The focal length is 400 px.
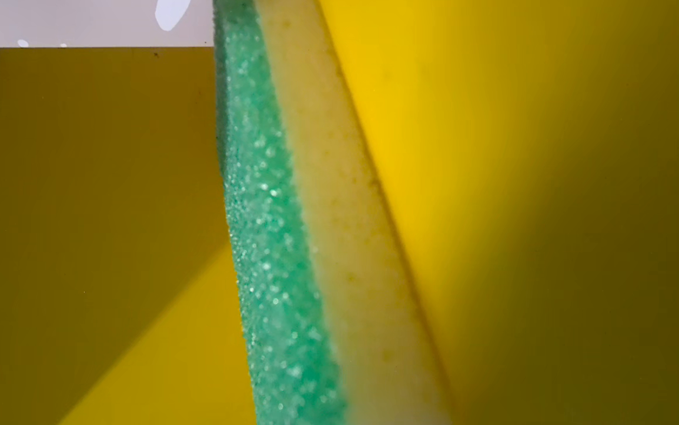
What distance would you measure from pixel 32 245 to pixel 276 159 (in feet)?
0.461

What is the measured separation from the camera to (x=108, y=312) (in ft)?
0.475

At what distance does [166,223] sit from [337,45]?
0.122m

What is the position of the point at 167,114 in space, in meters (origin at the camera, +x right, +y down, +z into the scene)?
(-0.086, -0.045, 0.196)

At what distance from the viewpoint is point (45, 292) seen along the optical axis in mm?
142

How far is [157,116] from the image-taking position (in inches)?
7.62

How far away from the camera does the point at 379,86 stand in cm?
6.6

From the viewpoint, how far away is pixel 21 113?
0.176m

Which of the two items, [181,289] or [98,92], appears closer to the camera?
[181,289]

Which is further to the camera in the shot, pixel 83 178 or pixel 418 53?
pixel 83 178

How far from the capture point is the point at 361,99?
2.84 inches

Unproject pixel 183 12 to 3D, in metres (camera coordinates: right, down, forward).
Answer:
(-0.146, -0.171, 0.374)

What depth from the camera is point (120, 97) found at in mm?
193

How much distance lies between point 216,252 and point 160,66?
0.345 ft

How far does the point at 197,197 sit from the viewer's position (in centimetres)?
17.8

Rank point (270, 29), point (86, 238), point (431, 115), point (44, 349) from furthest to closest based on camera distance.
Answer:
point (86, 238) → point (44, 349) → point (270, 29) → point (431, 115)

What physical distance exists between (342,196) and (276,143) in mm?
15

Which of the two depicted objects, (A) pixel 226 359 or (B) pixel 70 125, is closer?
(A) pixel 226 359

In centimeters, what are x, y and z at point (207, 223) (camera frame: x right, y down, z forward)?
(-6.0, 0.5, 17.4)

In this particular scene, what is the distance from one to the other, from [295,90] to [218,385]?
4.51 inches

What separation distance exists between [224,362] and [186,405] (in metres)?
0.020

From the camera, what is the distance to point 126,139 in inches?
7.20

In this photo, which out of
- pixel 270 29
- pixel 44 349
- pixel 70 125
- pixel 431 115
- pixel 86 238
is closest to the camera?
pixel 431 115
